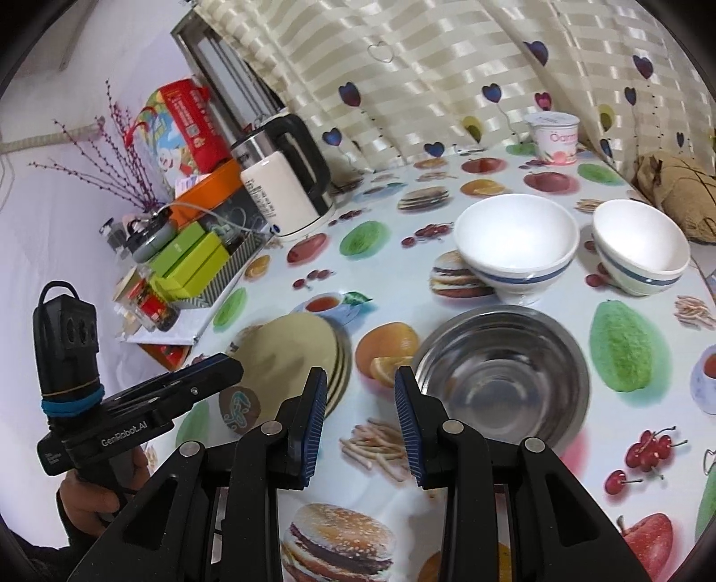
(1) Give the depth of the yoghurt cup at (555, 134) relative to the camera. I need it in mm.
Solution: About 312mm
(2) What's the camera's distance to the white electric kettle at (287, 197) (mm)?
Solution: About 484mm
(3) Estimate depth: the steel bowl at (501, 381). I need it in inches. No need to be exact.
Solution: About 7in
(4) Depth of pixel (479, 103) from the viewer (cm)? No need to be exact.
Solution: About 43cm
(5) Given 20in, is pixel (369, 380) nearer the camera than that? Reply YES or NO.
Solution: YES
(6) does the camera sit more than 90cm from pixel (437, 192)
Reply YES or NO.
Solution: NO
